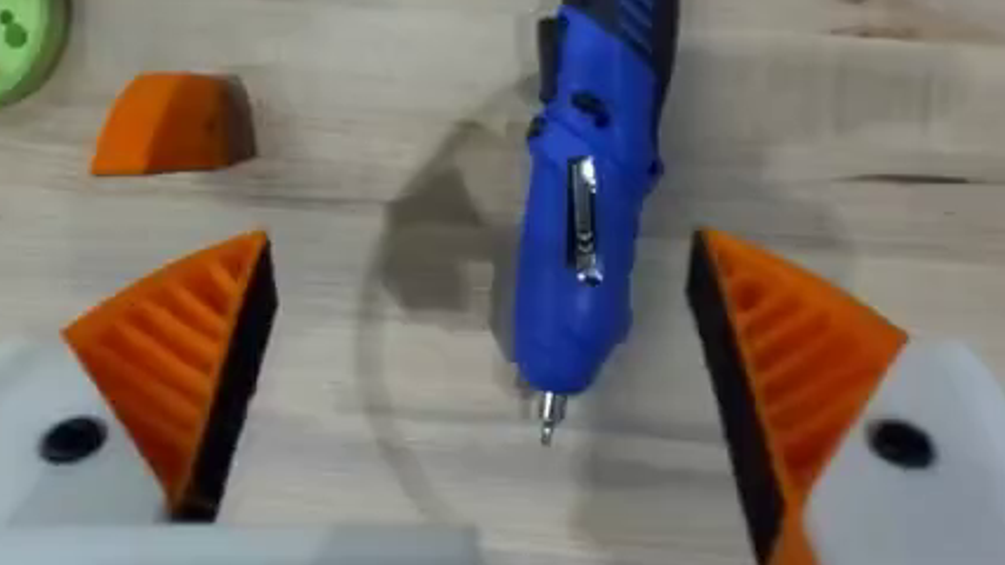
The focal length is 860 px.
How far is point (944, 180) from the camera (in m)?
0.362
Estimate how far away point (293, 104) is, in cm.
37.6
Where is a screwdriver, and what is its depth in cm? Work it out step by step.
Location: (596, 151)
Opposite edges: (530, 156), (659, 168)
Size in the image = sqrt((659 - 530)**2 + (168 - 156)**2) = 130 px
Actual size ~ 5.1 cm
Distance = focal length * actual size / size in the image = 860 * 5.1 / 130 = 33.7 cm
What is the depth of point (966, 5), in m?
0.357
